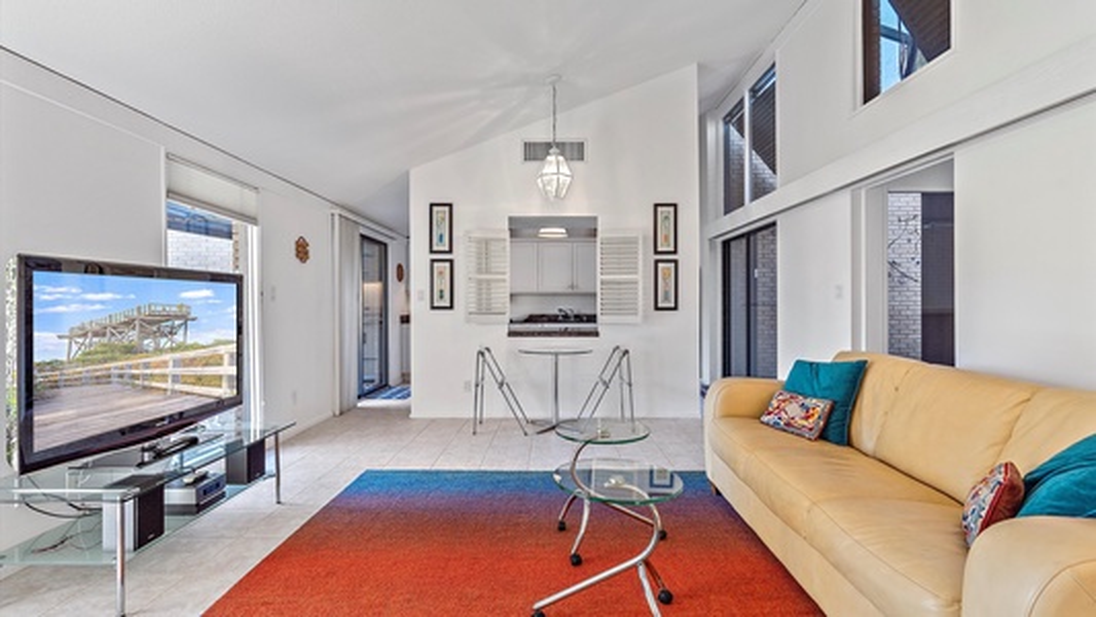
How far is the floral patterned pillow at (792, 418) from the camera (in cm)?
279.8
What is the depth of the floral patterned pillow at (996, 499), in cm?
146.5
